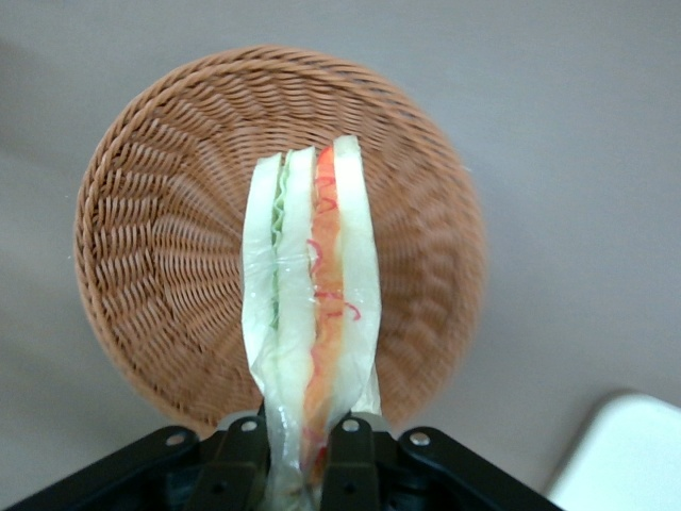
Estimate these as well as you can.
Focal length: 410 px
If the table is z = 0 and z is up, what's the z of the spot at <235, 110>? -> 2.3 centimetres
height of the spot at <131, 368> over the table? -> 5.3 centimetres
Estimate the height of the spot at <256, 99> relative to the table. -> 3.0 centimetres
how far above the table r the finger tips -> 18.5 centimetres
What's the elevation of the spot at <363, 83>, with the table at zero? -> 6.0 centimetres
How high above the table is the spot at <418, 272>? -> 1.7 centimetres
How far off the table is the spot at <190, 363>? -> 2.4 centimetres
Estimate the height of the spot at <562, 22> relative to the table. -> 0.0 centimetres
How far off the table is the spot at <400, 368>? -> 3.7 centimetres
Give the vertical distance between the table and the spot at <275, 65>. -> 5.9 centimetres
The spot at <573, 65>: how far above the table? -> 0.0 centimetres
